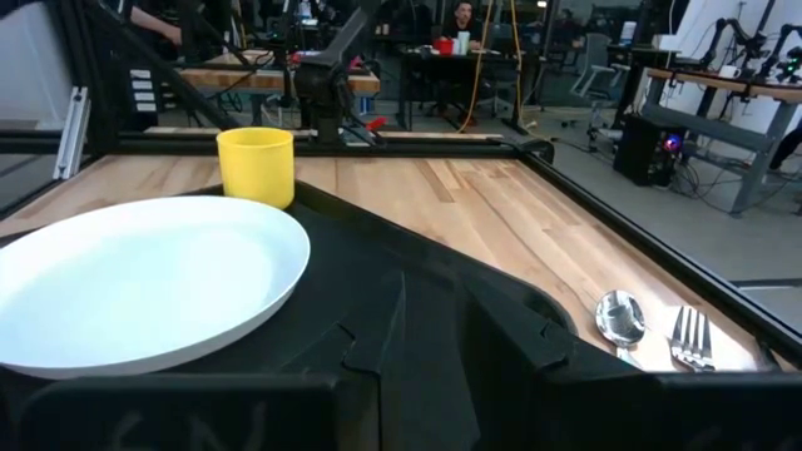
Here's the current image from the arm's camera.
**Question:** With the camera held level facing south, which way from centre lies the cup, east or west?
1. east
2. west
**Answer:** 1. east

**Question:** Suppose you stand behind the camera facing the same way. Which shoulder, right or left, is the cup closer to?
1. left
2. right
**Answer:** 1. left

